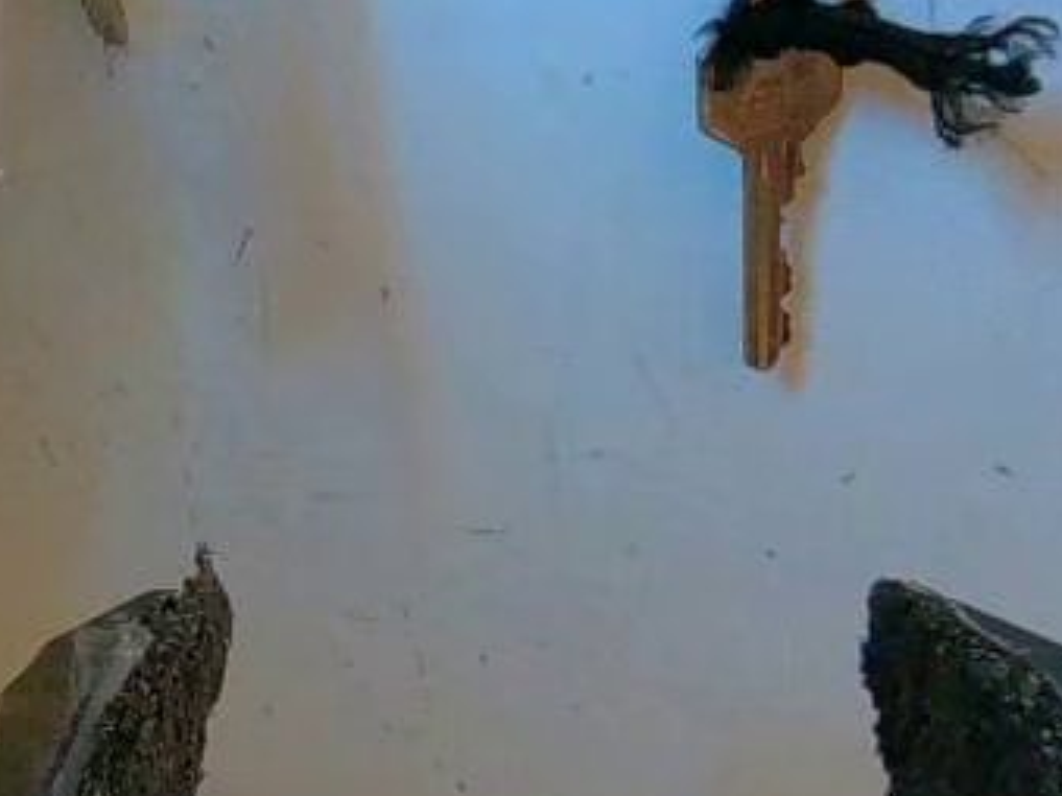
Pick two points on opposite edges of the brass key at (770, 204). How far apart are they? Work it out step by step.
Actual size ~ 4.3 cm
Opposite edges: (770, 61), (770, 368)
Apparent size = 368 - 61 = 307 px
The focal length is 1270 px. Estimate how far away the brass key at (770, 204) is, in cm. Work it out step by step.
Depth = focal length * actual size / apparent size = 1270 * 4.3 / 307 = 17.8 cm
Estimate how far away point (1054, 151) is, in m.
0.16
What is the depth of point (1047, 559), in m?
0.18
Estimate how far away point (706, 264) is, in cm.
18.3
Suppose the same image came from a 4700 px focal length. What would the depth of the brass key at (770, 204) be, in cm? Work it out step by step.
Depth = focal length * actual size / apparent size = 4700 * 4.3 / 307 = 65.8 cm
